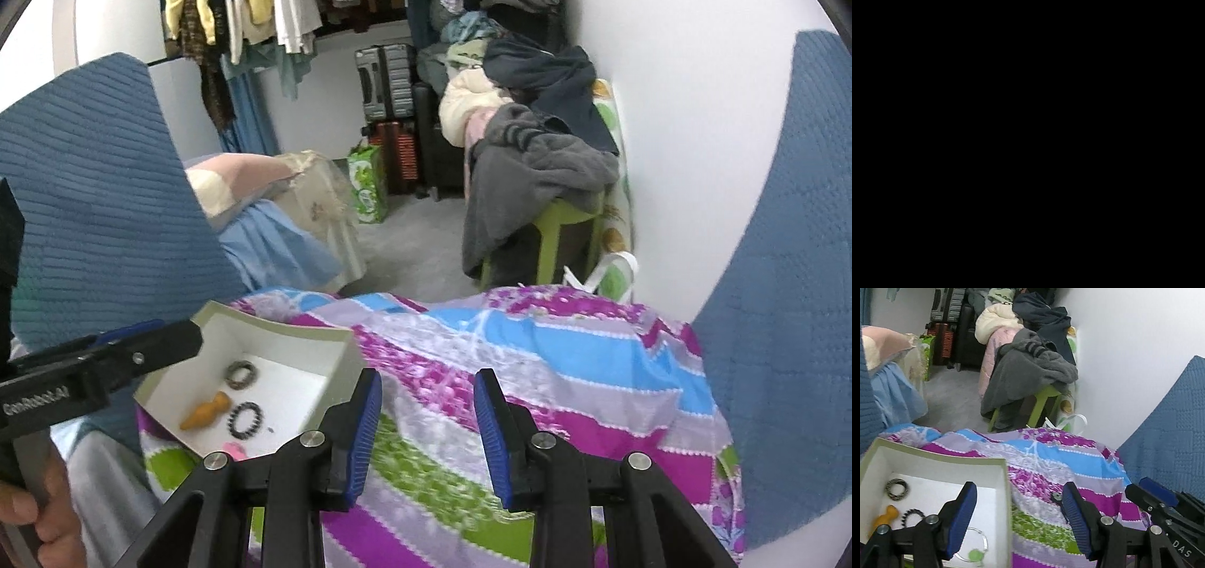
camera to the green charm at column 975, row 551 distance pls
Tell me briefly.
Estimated at 23.9 centimeters.
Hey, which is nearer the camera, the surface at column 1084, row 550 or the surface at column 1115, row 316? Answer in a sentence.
The surface at column 1084, row 550 is closer.
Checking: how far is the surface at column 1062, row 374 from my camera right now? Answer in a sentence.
The surface at column 1062, row 374 sits about 72.0 centimeters away.
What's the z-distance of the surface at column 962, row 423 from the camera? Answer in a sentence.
The depth is 103.1 centimeters.
